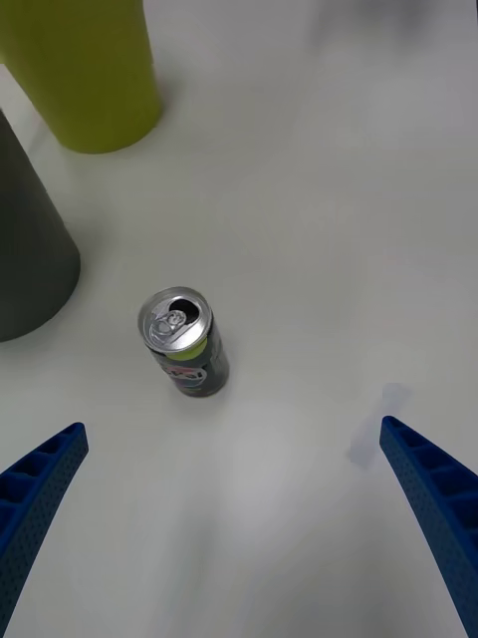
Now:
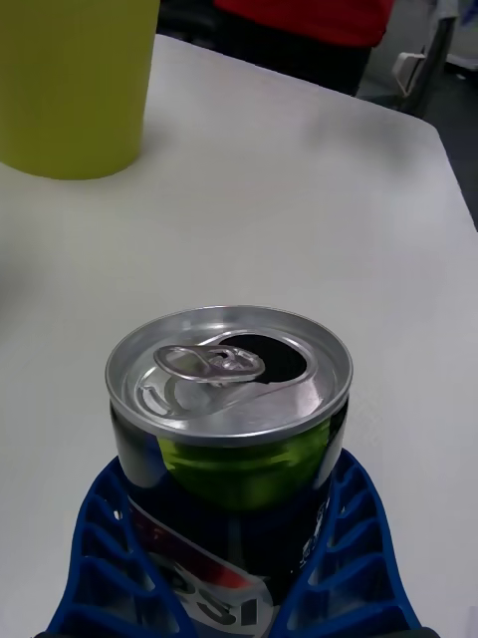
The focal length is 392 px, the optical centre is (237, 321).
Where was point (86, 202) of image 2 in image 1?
[130, 165]
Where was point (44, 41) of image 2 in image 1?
[71, 62]
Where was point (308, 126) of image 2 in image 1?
[312, 22]
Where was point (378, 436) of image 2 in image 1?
[340, 292]
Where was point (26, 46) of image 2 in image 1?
[62, 70]
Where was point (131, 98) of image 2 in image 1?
[141, 73]
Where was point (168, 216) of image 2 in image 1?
[188, 160]
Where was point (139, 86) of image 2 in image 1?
[144, 61]
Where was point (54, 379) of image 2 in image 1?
[130, 288]
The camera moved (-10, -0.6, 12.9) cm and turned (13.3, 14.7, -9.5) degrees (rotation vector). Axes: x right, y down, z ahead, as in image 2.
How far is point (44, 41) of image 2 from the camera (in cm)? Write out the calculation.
In image 1: (71, 62)
Lens distortion: small
Without the rotation = (71, 62) rotated by (-13.3, -14.7, 9.5) degrees = (9, 122)
Parallax in y = 122 − 41 = 81 px
Pixels from centre = 122 − 321 = -199 px
Depth = (focal length × move down − pixels from centre × move ahead) / parallax = (392 × (-0.6) − (-199) × 12.9) / 81 = (-235.2 − (-2567.1)) / 81 = 2331.9 / 81 = 28.8 cm
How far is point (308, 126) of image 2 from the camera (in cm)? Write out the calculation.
In image 1: (312, 22)
Lens distortion: small
Without the rotation = (312, 22) rotated by (-13.3, -14.7, 9.5) degrees = (242, 157)
Parallax in x = 242 − 308 = -66 px
Pixels from centre = 242 − 237 = 5 px
Depth = (focal length × move right − pixels from centre × move ahead) / parallax = (392 × (-10) − 5 × 12.9) / (-66) = (-3920 − 64.5) / (-66) = -3984.5 / (-66) = 60.4 cm
